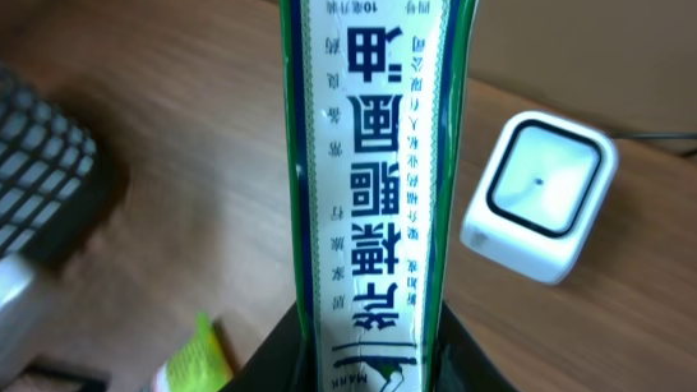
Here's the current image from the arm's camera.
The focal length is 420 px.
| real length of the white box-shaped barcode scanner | 14 cm. |
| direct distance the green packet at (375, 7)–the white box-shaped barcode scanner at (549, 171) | 31 cm. |
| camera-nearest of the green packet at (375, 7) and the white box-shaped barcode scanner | The green packet. |
